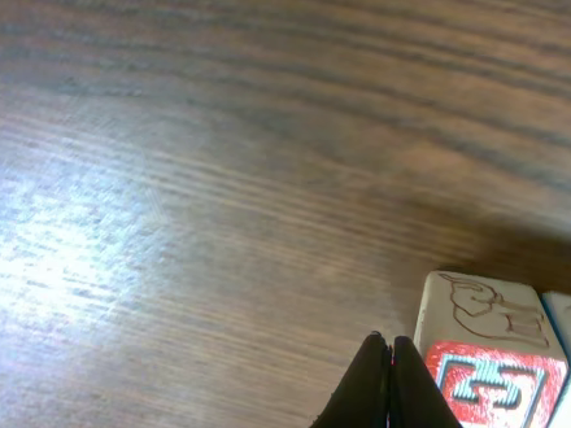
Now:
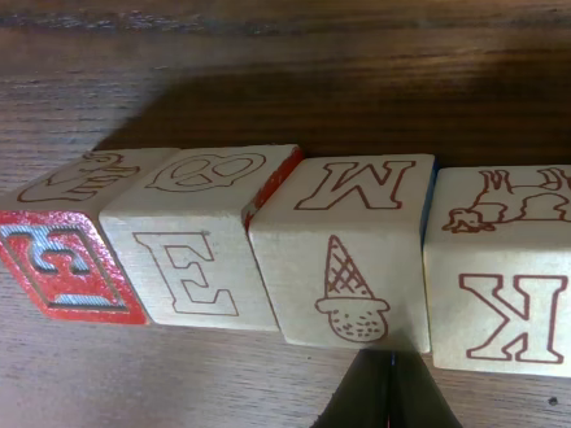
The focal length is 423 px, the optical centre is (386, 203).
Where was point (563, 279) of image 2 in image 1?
out of view
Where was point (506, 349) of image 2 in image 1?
out of view
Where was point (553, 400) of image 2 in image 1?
out of view
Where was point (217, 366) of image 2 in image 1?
out of view
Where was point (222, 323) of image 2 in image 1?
out of view
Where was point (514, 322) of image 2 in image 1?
out of view
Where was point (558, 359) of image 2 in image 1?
out of view
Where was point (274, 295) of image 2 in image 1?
out of view
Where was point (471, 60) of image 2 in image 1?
out of view
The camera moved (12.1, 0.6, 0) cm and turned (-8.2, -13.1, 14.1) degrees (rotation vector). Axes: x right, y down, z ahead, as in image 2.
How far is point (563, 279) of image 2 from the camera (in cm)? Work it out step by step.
Same point in image 1: out of view, so can't triangulate
Depth ≈ 6.5 cm
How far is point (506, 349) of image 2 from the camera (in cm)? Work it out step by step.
Same point in image 1: out of view, so can't triangulate
Depth ≈ 7.4 cm
